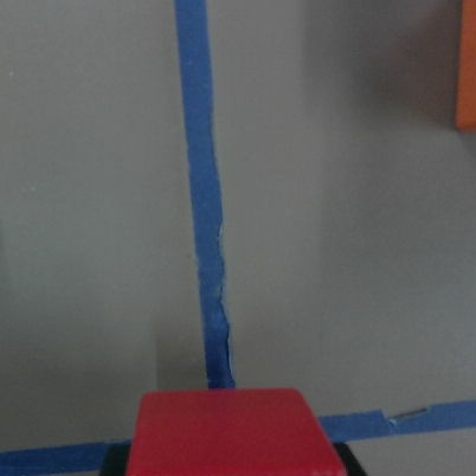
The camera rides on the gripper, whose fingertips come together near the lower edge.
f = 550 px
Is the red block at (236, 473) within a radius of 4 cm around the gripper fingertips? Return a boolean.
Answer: True
